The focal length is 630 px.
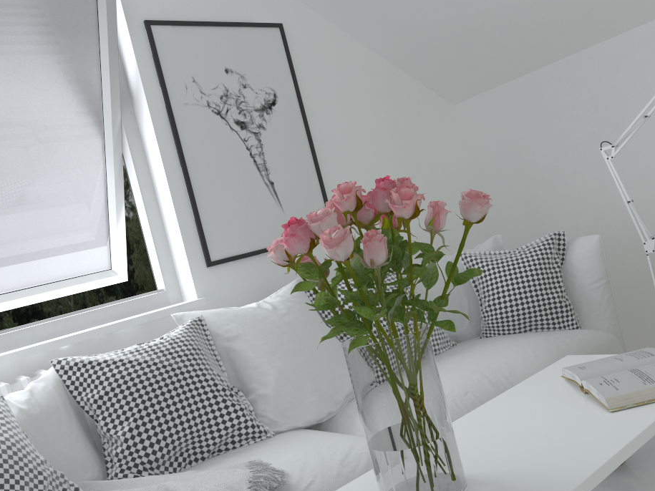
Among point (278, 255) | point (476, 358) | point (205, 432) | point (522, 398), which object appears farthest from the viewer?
point (476, 358)

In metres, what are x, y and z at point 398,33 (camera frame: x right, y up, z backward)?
(0.37, 1.11, -3.30)

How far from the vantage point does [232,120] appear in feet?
9.35

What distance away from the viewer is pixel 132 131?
2.71m

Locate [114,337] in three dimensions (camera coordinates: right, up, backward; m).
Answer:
(-0.80, -0.35, -2.40)

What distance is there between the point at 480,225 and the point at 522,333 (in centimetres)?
129

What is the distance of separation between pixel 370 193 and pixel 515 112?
265cm

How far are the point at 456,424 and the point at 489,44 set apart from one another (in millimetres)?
2327

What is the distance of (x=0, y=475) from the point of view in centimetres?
145

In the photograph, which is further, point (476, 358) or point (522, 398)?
point (476, 358)

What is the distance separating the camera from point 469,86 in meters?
3.63

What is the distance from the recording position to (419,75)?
361 centimetres

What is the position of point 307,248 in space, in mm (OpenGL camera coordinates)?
(-35, -4, -1106)

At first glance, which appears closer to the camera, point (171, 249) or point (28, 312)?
point (171, 249)

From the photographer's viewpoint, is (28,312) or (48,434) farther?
(28,312)

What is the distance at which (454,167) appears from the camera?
3753 mm

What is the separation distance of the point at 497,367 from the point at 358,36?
1982mm

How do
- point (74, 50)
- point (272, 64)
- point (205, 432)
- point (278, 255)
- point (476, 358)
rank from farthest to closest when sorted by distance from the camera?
1. point (272, 64)
2. point (74, 50)
3. point (476, 358)
4. point (205, 432)
5. point (278, 255)

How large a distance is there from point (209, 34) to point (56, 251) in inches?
46.1

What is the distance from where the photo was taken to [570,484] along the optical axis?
108 centimetres

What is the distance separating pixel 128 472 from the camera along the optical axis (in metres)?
1.81

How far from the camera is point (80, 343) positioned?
2318 millimetres

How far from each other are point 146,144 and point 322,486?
5.51 feet
